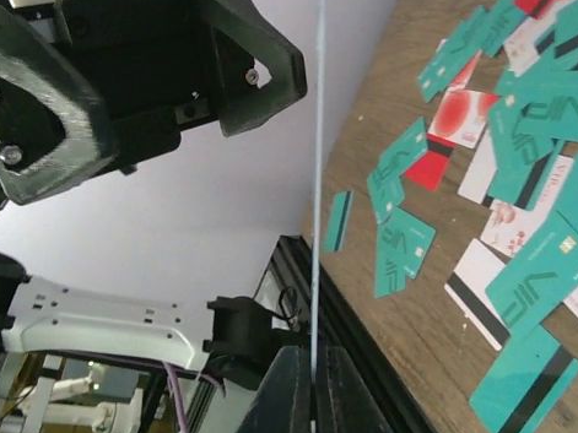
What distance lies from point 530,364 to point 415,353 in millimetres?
127

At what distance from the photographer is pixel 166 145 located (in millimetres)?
210

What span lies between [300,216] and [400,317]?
15.80 inches

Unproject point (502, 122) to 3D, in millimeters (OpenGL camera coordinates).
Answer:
(190, 84, -415)

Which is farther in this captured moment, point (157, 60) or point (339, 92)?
point (339, 92)

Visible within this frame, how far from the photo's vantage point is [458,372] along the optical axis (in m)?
0.39

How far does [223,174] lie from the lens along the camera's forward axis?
795mm

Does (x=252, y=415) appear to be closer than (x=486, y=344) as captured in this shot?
Yes

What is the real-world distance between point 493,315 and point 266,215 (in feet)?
1.70

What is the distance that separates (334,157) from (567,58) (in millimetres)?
405

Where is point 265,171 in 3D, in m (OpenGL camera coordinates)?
(-0.039, 0.077, -0.810)

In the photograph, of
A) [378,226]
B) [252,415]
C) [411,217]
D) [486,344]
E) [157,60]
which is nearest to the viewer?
[252,415]

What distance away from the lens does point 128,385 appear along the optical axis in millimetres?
1516

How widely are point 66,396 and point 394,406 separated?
1.22 meters

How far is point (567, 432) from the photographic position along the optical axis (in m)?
0.29

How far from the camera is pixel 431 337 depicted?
0.42 metres

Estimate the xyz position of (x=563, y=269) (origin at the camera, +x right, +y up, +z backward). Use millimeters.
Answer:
(188, -36, -320)

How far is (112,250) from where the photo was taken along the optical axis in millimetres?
800

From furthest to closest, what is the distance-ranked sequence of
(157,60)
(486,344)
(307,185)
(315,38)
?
(307,185) > (315,38) > (486,344) > (157,60)

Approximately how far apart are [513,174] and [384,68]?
0.34 meters

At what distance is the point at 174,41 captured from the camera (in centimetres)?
20.6

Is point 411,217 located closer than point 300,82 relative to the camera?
No

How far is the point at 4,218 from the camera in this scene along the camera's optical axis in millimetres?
742
